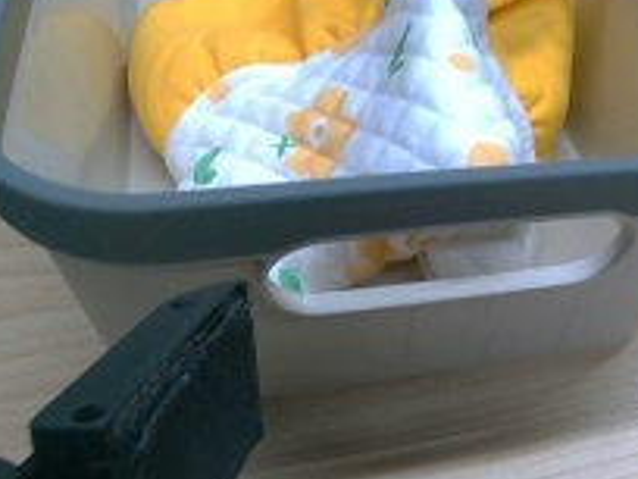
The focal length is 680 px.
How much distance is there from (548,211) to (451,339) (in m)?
0.058

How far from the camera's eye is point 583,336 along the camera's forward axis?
19.9cm

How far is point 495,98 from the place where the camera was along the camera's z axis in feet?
0.565

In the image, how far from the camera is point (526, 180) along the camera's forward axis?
13.4 centimetres

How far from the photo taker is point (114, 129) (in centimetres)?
26.0

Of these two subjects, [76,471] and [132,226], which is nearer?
[76,471]

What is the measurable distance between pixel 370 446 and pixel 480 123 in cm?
9.5

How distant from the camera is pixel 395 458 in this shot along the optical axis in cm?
19.0

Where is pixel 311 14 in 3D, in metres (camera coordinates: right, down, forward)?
(-0.002, -0.076, 0.239)

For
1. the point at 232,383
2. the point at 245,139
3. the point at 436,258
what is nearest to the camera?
the point at 232,383

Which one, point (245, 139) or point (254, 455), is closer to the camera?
point (254, 455)

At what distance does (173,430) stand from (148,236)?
0.211 feet

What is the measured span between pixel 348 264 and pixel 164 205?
71 mm

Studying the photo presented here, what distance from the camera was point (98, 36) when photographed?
0.850 ft

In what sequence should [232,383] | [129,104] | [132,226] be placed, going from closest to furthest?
[232,383], [132,226], [129,104]

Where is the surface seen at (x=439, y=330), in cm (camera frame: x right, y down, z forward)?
(3.2, 2.4, 17.9)

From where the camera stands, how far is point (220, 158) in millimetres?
225

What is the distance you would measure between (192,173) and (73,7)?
0.061 meters

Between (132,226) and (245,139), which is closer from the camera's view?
(132,226)

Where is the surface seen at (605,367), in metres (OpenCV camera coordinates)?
(0.093, 0.042, 0.207)

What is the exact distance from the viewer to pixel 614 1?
0.771ft

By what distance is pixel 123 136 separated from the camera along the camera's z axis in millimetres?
269
